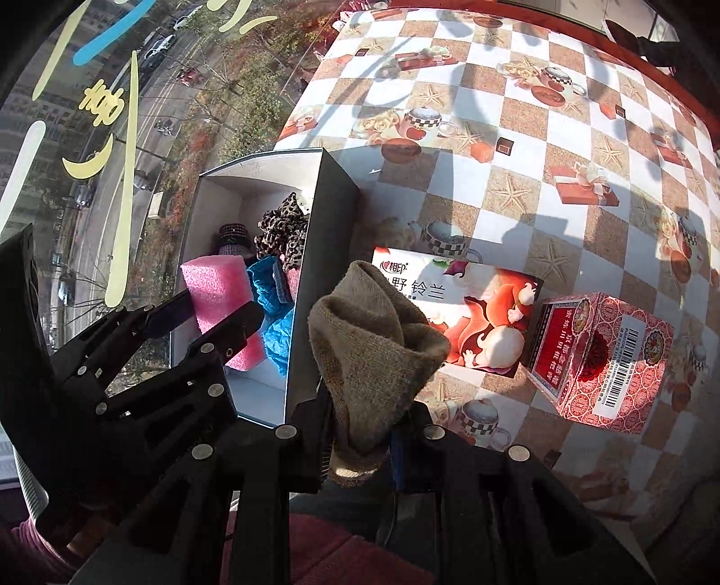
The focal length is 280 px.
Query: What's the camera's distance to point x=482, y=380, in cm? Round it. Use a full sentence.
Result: In camera coordinates, point x=482, y=380 has a depth of 28 cm.
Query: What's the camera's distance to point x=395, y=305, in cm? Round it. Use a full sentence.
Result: In camera coordinates, point x=395, y=305 has a depth of 10 cm.
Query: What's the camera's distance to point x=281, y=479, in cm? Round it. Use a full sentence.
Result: In camera coordinates, point x=281, y=479 has a depth of 6 cm.
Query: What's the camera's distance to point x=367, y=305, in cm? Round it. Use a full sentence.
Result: In camera coordinates, point x=367, y=305 has a depth of 10 cm.
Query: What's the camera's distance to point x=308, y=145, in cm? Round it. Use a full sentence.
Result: In camera coordinates, point x=308, y=145 has a depth of 36 cm.
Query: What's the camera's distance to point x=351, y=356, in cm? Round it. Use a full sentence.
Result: In camera coordinates, point x=351, y=356 has a depth of 9 cm.
